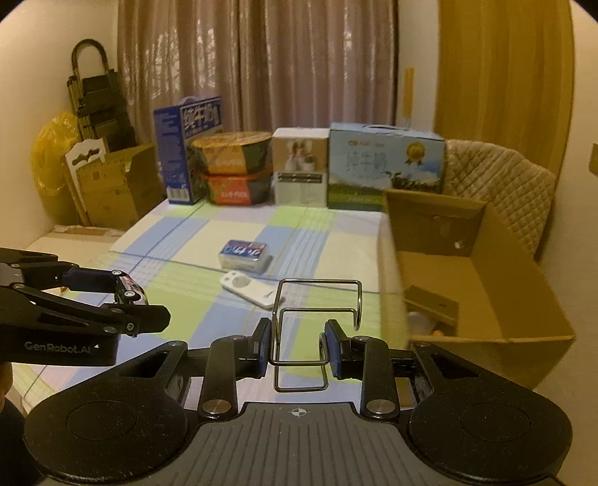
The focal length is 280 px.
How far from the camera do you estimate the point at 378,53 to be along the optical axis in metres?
1.161

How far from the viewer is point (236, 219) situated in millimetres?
647

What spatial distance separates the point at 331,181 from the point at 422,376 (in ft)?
1.994

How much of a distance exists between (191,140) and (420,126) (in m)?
0.710

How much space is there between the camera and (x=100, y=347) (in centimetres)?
9.5

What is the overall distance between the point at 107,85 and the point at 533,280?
94.18 inches

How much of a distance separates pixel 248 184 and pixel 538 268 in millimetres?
613

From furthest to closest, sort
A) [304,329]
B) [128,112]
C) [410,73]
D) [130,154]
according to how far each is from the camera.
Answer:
[128,112]
[130,154]
[410,73]
[304,329]

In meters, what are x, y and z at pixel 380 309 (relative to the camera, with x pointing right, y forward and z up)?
(0.119, 0.394, -0.075)

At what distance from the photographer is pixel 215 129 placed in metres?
0.743

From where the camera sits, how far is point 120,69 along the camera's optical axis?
1.386 meters

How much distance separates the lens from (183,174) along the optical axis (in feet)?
2.179

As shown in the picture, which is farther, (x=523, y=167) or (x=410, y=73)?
(x=410, y=73)

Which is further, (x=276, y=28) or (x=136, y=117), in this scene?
(x=136, y=117)

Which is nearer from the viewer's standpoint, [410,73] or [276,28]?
[410,73]

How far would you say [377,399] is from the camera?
6.0 cm

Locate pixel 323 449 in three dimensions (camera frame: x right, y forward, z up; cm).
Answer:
(0.5, 4.5, -3.7)

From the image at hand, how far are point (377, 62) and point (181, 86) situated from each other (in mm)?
1193

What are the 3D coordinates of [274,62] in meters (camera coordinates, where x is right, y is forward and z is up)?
(-0.140, 1.260, 1.080)

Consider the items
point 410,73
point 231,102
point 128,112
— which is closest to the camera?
point 410,73

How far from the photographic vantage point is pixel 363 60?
3.927 feet

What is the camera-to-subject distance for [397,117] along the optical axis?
1.243 meters

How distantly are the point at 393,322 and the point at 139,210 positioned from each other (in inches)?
51.93
